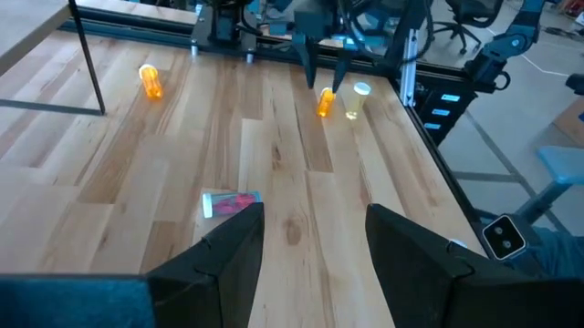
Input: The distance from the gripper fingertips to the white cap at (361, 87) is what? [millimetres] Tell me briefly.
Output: Something like 426 mm.
